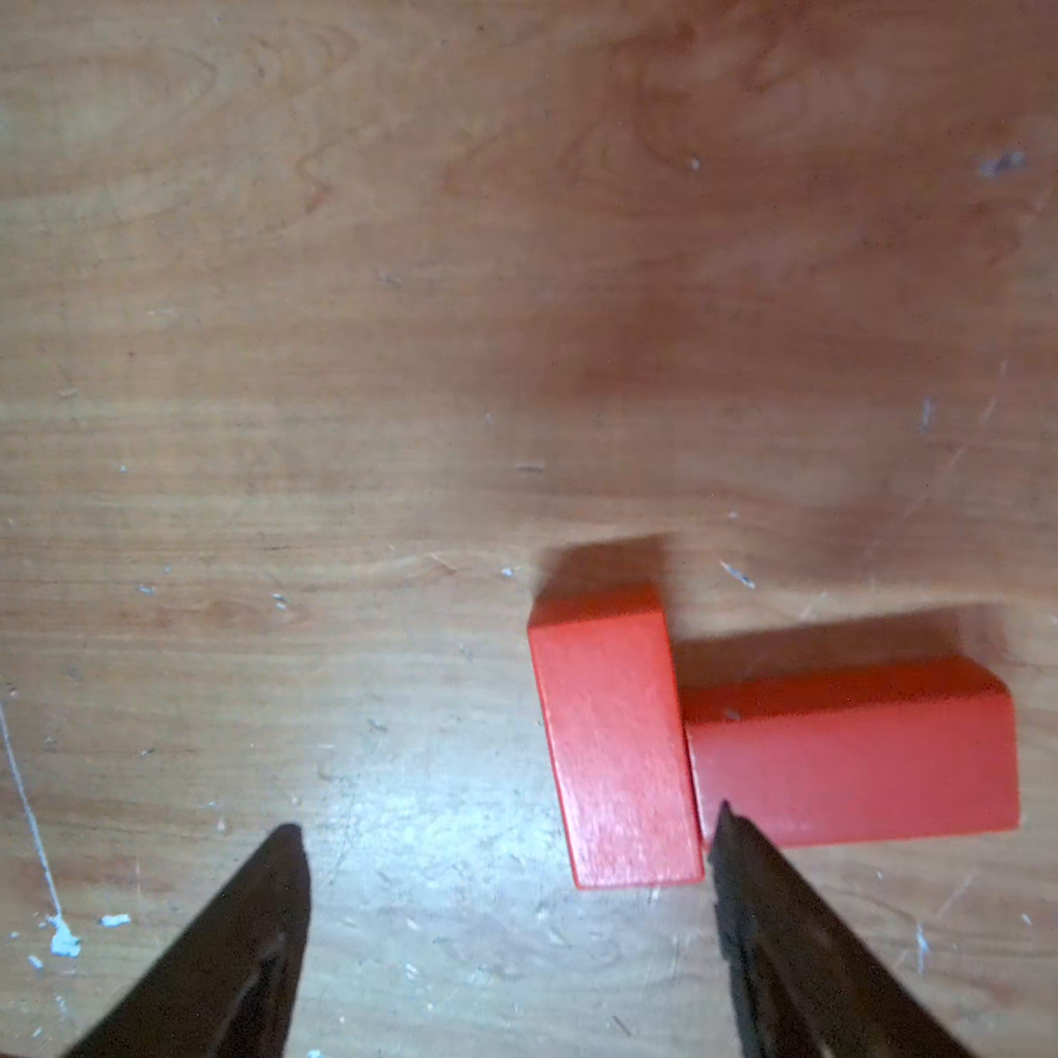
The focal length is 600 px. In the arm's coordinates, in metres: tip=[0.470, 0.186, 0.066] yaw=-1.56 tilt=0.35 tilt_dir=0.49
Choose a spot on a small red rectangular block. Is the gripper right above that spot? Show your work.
Small red rectangular block: pixel (597, 641)
Going straight down, the gripper lands at: (545, 740)
Gap right in the image ≈ 0.010 m
Gap up in the image ≈ 0.021 m
Image right, in the arm's axes = (cos(yaw), sin(yaw)) = (cos(-1.56), sin(-1.56)) = (0.011, -1.000)
Image up, in the arm's axes = (-sin(yaw), cos(yaw)) = (1.000, 0.011)
Move = gap right × image right + gap up × image up = 0.010 × (0.011, -1.000) + 0.021 × (1.000, 0.011) = (0.021, -0.010) m
New position = tip + move = (0.470, 0.186) + (0.021, -0.010) = (0.491, 0.176) m
Distance to move = √(0.021² + (-0.010)²) = 0.023 m
Lined up (within 0.02 m)? 0.023 ≥ 0.02, so no
